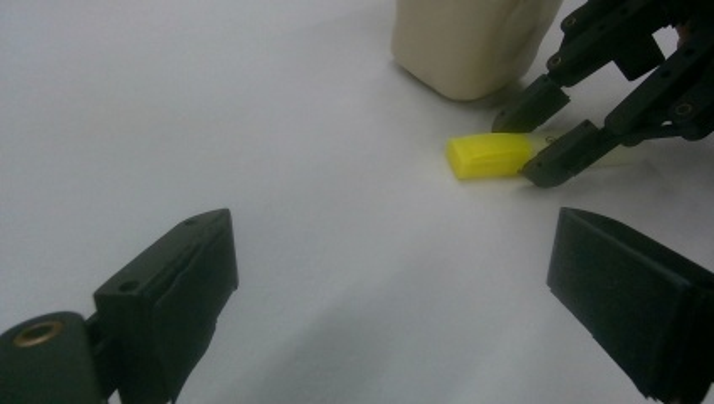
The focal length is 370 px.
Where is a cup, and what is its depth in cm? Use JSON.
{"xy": [472, 42], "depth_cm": 20.3}
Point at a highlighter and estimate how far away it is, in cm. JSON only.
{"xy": [487, 155], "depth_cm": 18.9}
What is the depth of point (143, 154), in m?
0.19
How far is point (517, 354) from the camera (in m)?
0.14
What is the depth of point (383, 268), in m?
0.16
